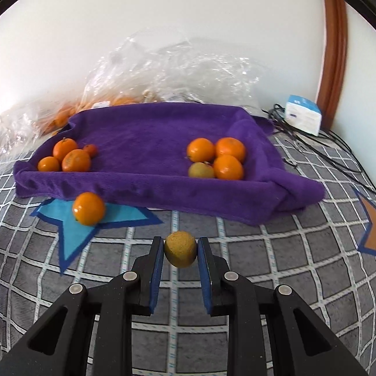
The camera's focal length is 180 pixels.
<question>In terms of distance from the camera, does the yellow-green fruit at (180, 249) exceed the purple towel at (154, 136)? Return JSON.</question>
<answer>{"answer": false}</answer>
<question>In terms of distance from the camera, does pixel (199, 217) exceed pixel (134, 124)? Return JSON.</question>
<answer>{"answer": false}</answer>
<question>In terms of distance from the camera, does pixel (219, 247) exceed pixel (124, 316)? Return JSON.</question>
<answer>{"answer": true}</answer>
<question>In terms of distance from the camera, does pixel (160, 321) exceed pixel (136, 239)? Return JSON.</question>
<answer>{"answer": false}</answer>
